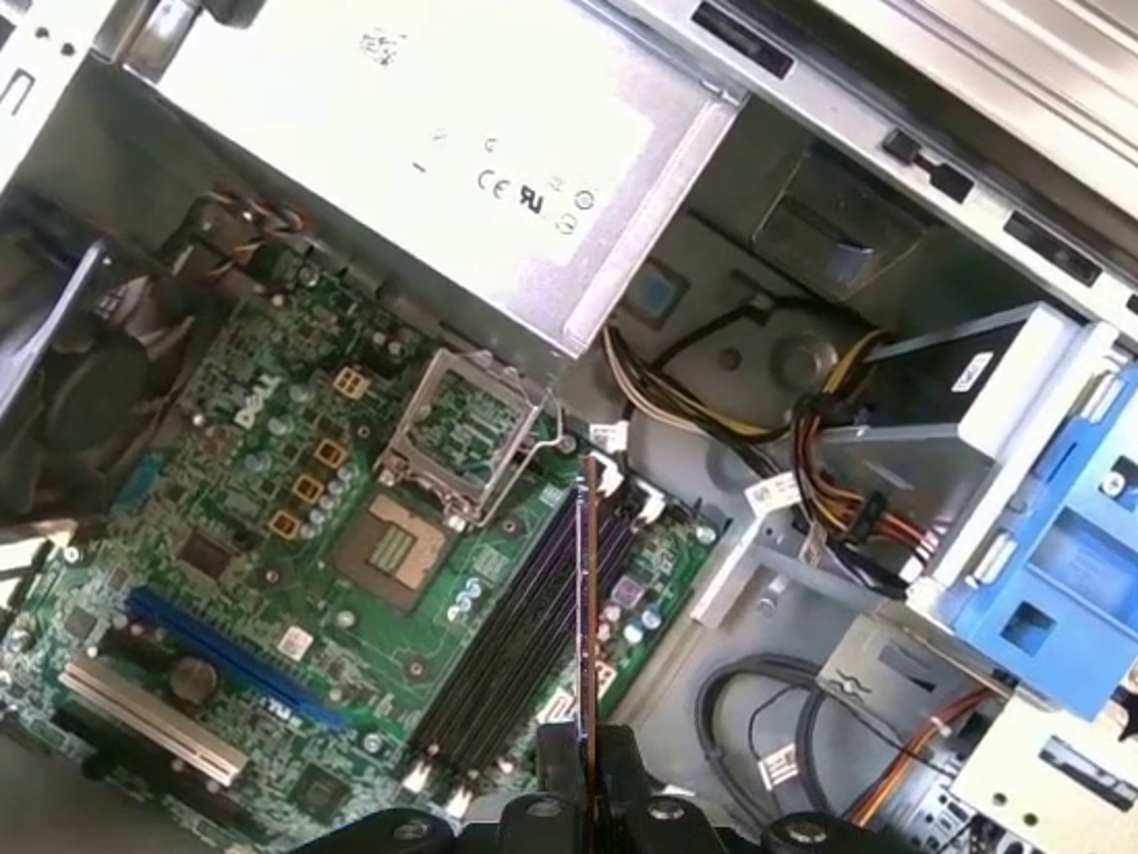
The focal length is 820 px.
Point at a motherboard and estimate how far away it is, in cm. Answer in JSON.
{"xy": [309, 629], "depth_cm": 35.7}
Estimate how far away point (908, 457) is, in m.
0.25
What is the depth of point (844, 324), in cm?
35.2
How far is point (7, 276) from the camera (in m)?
0.21
